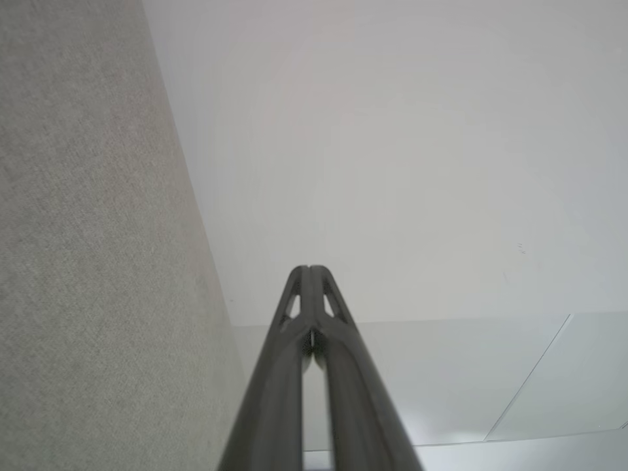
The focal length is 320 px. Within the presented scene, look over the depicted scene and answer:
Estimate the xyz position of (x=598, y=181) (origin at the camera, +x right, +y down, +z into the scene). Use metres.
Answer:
(0.447, -0.085, 0.489)

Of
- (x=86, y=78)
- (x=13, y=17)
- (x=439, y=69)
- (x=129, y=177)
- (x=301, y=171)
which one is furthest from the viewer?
(x=301, y=171)

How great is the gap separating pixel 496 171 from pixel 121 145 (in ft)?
1.621

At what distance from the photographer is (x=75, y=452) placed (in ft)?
0.600

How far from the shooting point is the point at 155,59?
303 mm

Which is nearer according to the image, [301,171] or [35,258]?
[35,258]

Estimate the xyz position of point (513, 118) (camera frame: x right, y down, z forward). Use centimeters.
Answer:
(27.7, -16.3, 43.6)

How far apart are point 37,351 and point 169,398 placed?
157 mm

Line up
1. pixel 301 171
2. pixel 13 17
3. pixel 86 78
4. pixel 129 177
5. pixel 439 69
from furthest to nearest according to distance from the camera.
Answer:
pixel 301 171 → pixel 439 69 → pixel 129 177 → pixel 86 78 → pixel 13 17

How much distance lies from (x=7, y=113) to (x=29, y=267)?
7.5 cm

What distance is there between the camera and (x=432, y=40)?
15.16 inches

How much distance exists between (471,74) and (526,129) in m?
0.120

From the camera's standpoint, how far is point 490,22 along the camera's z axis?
0.372 meters

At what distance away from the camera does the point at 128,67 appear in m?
0.252

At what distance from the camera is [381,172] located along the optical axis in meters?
0.493

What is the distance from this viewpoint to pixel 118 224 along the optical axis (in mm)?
226

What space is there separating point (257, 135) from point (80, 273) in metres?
0.326

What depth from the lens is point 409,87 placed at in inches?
16.33

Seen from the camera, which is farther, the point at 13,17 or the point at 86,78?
the point at 86,78

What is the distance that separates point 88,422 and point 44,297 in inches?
3.43

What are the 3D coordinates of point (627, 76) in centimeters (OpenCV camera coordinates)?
(41.8, -21.1, 40.1)

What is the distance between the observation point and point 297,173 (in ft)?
1.610

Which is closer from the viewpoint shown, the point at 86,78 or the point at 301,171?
the point at 86,78
